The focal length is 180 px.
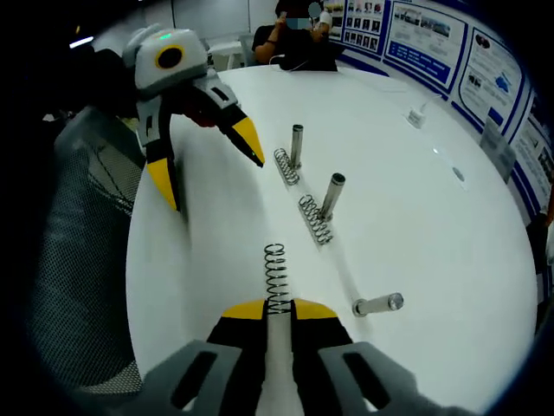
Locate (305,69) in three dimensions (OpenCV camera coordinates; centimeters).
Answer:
(9.3, -52.0, 50.1)

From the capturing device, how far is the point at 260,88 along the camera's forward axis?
37.7 centimetres

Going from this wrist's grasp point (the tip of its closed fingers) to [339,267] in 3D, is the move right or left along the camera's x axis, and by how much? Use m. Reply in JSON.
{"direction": "right", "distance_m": 0.051}

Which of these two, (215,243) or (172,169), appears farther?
(215,243)

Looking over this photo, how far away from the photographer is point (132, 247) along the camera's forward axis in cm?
16.3

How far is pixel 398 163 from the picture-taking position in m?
0.24

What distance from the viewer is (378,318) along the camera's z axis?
13.0 cm

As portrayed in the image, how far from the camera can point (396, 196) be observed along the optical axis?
0.667 feet

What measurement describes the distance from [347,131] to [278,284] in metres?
0.27

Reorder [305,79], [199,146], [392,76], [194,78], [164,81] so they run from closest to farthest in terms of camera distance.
[164,81], [194,78], [199,146], [305,79], [392,76]

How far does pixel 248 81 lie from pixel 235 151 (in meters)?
0.34

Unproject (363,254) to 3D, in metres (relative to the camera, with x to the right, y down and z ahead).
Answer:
(0.082, 0.039, 0.164)

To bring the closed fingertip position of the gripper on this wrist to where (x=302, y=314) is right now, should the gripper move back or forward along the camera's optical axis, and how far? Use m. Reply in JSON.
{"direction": "back", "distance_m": 0.040}

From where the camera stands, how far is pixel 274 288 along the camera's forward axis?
0.488 feet

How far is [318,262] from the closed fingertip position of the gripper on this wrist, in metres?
0.05

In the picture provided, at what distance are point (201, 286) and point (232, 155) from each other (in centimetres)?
17.1

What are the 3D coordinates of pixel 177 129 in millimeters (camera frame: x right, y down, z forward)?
(-195, -162, 282)

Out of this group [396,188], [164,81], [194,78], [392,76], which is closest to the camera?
[164,81]

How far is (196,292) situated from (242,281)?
0.05 metres

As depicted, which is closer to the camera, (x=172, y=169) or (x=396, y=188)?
(x=172, y=169)

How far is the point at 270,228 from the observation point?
179 millimetres

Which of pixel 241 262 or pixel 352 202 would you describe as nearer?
pixel 241 262

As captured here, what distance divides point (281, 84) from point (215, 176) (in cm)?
35.9

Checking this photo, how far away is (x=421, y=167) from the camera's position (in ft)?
0.79

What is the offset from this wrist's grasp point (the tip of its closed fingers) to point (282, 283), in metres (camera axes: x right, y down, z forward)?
(-0.002, -0.002, 0.025)

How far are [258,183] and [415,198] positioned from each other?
0.21m

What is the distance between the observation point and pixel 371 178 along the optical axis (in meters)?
0.22
